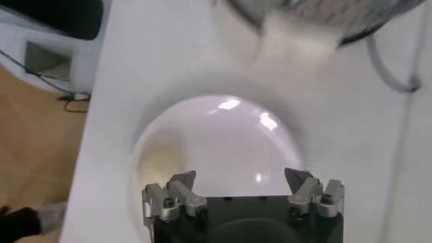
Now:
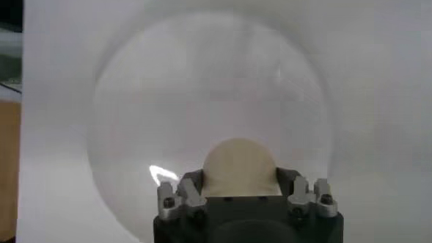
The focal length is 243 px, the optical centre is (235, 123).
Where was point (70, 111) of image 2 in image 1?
[116, 146]
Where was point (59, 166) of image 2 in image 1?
[100, 184]
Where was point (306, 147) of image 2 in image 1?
hidden
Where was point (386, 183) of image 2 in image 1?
hidden
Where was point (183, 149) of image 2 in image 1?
[193, 189]
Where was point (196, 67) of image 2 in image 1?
[214, 131]
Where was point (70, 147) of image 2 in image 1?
[111, 172]
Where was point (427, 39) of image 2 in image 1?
[392, 139]
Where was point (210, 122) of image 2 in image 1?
[217, 174]
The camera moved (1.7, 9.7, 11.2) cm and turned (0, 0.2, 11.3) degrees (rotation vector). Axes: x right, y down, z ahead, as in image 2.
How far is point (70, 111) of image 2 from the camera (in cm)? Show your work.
In image 1: (116, 146)
Lens distortion: small
Without the rotation = (116, 146) rotated by (0, -0.2, -11.3) degrees = (122, 169)
Disparity in y = 169 - 111 = 58 px
Pixels from centre = 169 - 123 = 46 px
Depth = (focal length * move down - pixels from centre * move ahead) / disparity = (243 * 9.7 - 46 * 11.2) / 58 = (2357.1 - 515.2) / 58 = 1841.9 / 58 = 31.8 cm
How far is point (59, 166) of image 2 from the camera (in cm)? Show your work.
In image 1: (100, 184)
Lens distortion: small
Without the rotation = (100, 184) rotated by (0, -0.2, -11.3) degrees = (114, 210)
Disparity in x = 114 - 59 = 55 px
Pixels from centre = 114 - 235 = -121 px
Depth = (focal length * move right - pixels from centre * move ahead) / disparity = (243 * 1.7 - (-121) * 11.2) / 55 = (413.1 - (-1355.2)) / 55 = 1768.3 / 55 = 32.2 cm
